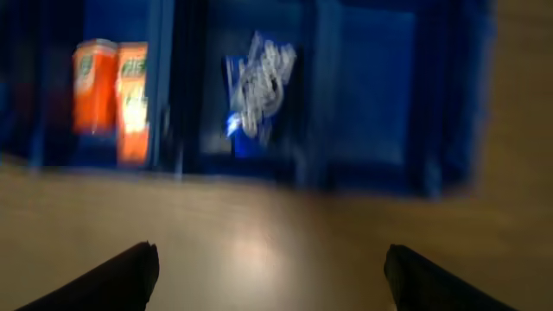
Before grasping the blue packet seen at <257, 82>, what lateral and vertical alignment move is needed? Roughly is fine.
1 centimetre left, then 3 centimetres up.
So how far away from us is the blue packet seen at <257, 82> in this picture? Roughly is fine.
Around 20 centimetres.
